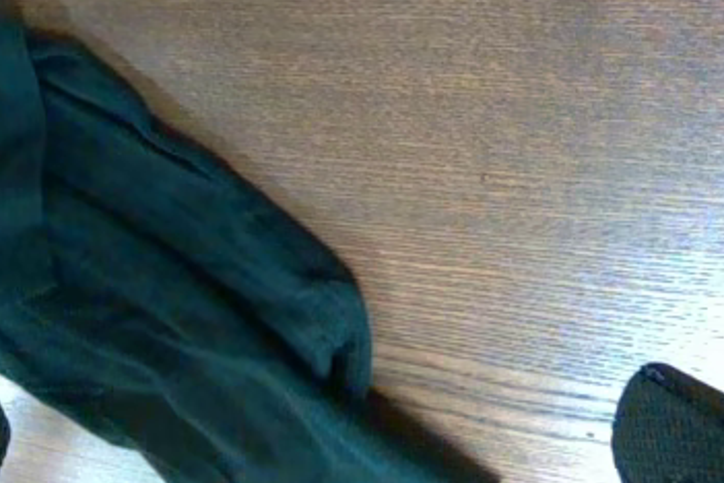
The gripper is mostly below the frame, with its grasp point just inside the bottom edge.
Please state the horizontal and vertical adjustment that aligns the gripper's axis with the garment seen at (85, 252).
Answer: It's 9.8cm to the left and 6.1cm down.
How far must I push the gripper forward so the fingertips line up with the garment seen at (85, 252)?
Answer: Roughly 18.9cm.
